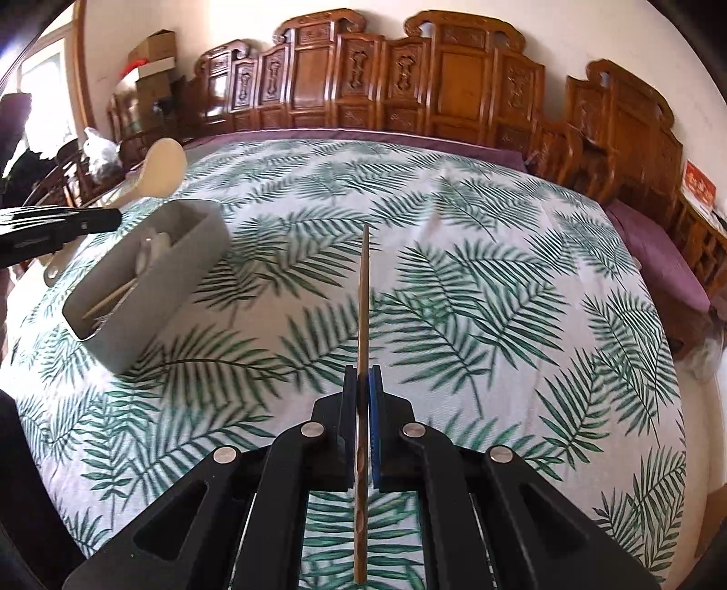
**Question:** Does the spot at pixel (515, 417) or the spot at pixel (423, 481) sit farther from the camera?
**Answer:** the spot at pixel (515, 417)

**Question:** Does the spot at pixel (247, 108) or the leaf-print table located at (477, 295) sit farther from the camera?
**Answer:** the spot at pixel (247, 108)

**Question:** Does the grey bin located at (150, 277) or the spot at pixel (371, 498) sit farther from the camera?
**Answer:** the grey bin located at (150, 277)

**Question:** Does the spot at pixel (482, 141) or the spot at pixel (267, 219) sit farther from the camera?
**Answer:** the spot at pixel (482, 141)

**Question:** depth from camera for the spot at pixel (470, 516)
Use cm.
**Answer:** 5 centimeters

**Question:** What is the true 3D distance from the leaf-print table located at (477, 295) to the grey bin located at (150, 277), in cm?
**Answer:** 29 centimeters

